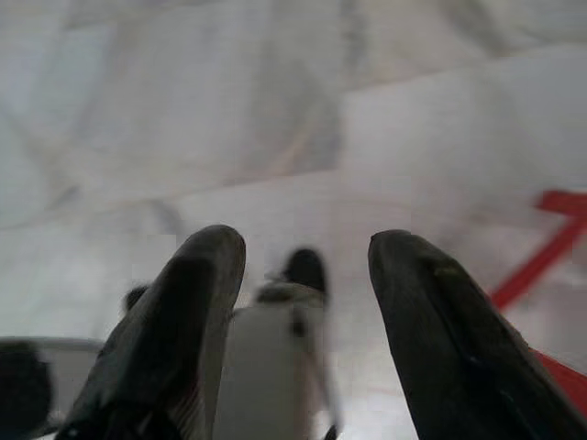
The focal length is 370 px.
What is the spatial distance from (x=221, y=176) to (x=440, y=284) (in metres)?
0.60

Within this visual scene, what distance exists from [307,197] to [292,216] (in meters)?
0.04

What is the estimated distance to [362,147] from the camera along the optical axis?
2.060 ft

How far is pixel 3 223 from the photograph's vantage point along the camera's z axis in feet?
2.31

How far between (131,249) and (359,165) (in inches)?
16.72

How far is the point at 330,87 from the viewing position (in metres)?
0.64

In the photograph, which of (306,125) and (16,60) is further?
(16,60)

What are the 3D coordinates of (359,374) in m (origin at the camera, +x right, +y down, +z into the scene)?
(0.113, 0.266, 0.613)

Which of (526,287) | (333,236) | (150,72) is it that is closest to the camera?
(526,287)

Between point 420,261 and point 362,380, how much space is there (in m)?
0.61

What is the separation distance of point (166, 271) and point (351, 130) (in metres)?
0.59

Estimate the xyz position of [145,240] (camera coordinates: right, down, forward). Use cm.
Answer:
(-25.7, 4.4, 64.6)

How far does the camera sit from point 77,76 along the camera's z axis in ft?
2.64

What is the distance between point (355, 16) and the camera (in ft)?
2.12

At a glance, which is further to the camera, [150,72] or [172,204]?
[150,72]

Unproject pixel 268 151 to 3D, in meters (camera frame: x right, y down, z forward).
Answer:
(-0.040, -0.111, 0.638)

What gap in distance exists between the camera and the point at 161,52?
78.2cm

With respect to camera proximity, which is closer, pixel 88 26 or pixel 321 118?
pixel 321 118

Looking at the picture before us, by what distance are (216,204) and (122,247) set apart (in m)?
0.18

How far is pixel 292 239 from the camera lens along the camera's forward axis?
2.068 feet

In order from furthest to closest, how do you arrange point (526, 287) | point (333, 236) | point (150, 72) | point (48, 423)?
point (150, 72) → point (333, 236) → point (526, 287) → point (48, 423)

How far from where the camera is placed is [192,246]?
0.267 ft

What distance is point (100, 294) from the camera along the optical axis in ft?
2.13
